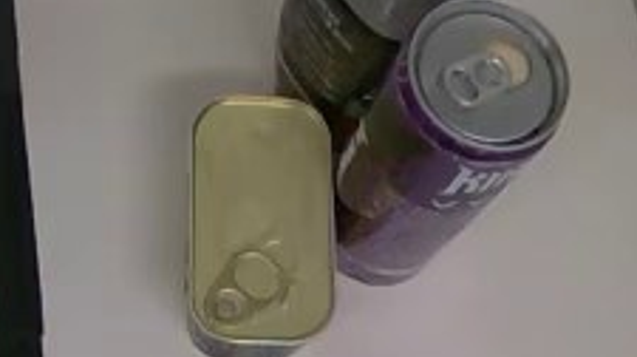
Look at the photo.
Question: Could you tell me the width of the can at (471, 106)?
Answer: approximately 5.1 centimetres

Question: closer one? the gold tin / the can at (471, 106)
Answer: the can

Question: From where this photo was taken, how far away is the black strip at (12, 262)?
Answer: approximately 45.1 centimetres

